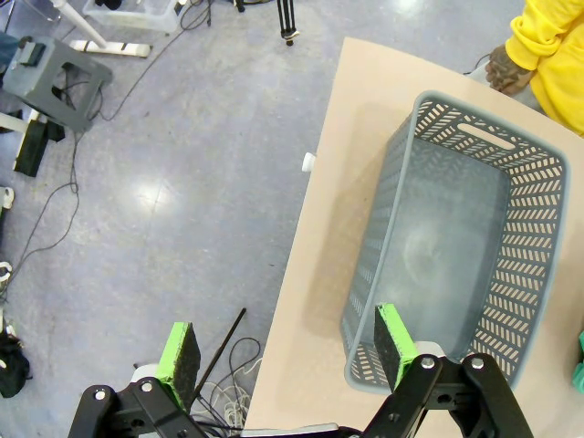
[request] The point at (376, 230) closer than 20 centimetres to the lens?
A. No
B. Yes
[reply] A.
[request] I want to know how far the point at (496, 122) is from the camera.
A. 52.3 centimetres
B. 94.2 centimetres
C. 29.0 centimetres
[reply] C.
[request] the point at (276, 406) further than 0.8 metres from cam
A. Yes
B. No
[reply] B.
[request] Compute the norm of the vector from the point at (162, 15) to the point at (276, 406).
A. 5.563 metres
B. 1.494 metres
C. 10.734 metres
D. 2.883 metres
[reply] B.
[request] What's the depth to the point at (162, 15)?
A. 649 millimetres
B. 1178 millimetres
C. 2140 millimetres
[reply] B.
